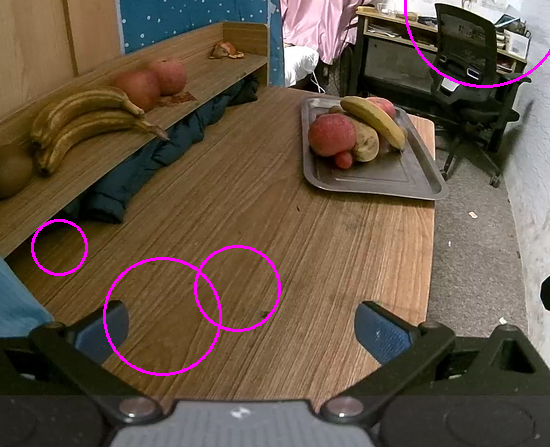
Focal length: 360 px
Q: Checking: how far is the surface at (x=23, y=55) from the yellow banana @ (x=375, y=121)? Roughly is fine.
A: 50 cm.
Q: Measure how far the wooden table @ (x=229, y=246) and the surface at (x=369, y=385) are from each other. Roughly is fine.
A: 31 cm.
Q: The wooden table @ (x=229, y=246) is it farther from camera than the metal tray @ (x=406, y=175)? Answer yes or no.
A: No.
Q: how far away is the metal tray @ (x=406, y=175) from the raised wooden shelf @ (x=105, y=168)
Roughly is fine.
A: 40 cm.
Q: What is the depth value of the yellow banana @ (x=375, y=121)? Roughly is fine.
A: 52 cm.
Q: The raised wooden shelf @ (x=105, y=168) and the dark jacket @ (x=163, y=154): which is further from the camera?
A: The dark jacket.
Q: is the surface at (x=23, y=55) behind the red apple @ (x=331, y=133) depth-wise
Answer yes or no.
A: No.
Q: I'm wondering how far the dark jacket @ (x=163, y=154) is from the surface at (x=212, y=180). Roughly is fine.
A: 8 cm.
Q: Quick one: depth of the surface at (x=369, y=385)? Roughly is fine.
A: 7 cm.
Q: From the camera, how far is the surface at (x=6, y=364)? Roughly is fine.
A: 6 cm.
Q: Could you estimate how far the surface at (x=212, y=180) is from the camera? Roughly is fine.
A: 45 cm.
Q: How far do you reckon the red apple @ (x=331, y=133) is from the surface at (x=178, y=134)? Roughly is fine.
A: 21 cm.
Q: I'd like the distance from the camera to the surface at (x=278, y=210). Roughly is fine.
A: 41 cm.
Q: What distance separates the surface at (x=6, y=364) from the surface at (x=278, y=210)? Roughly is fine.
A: 36 cm.
